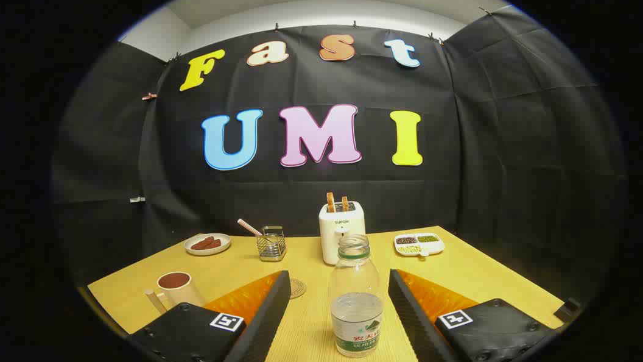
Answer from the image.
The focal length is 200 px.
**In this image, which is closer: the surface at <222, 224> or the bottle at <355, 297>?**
the bottle at <355, 297>

